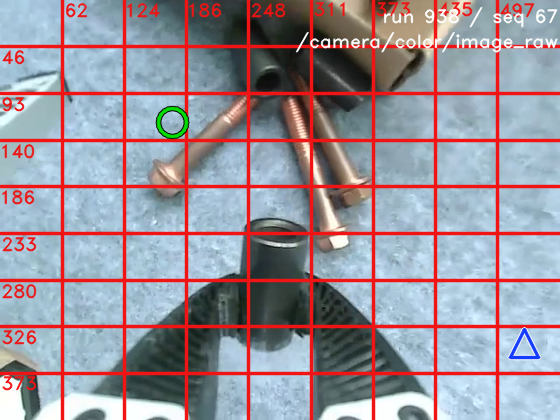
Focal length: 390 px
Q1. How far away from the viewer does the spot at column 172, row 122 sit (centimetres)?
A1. The camera is 19.3 centimetres from the spot at column 172, row 122.

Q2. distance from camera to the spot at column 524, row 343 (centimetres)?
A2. Estimated at 19.1 centimetres.

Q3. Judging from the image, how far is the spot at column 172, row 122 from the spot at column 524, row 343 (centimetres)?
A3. Approximately 20.1 centimetres.

